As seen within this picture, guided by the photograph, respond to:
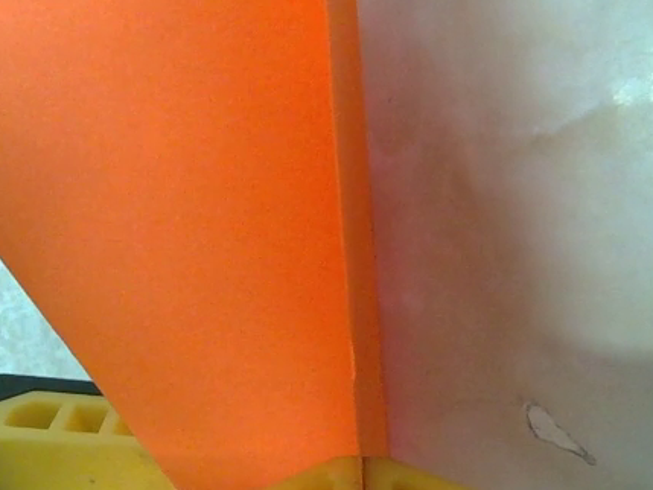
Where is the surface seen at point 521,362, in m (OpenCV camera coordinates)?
(0.031, 0.019, 0.093)

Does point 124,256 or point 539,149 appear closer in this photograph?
point 539,149

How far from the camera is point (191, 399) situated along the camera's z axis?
0.12 metres

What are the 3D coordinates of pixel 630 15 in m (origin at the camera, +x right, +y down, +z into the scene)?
(0.036, -0.027, 0.069)

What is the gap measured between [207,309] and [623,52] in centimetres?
7.7

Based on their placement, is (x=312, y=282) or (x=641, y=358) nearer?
(x=641, y=358)

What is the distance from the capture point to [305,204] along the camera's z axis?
0.328ft

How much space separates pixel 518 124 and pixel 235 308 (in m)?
0.06

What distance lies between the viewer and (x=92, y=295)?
11.4 centimetres

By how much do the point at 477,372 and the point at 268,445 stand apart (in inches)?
1.66

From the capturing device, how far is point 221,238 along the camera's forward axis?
0.10m

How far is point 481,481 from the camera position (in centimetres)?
10.6

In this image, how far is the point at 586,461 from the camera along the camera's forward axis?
0.09 meters

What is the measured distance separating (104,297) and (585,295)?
8.4 cm

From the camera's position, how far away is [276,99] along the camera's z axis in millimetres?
98

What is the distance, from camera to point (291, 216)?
0.332ft
